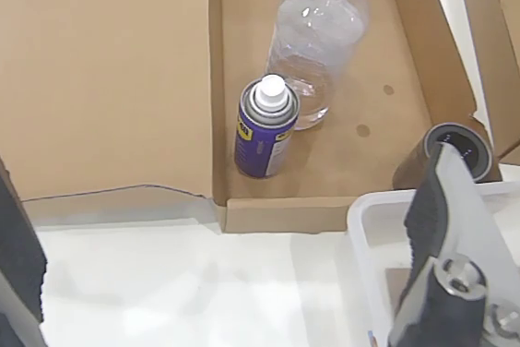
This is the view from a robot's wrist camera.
- the black cylinder camera range: 13.2 inches
- the blue spray can physical width: 1.6 inches
